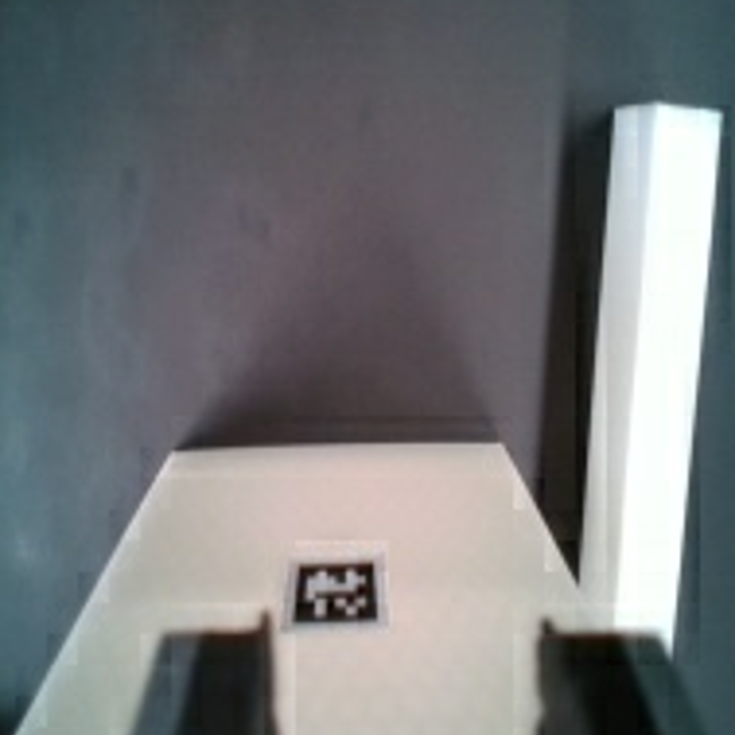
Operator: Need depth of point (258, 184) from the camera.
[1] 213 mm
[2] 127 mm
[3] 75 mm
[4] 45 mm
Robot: [1]
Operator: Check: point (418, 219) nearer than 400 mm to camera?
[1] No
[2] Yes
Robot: [2]
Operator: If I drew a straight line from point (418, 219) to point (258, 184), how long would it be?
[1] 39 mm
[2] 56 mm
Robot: [2]
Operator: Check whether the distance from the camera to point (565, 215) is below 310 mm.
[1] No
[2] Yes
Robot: [2]
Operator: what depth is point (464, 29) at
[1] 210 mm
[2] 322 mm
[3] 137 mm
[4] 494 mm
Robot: [1]
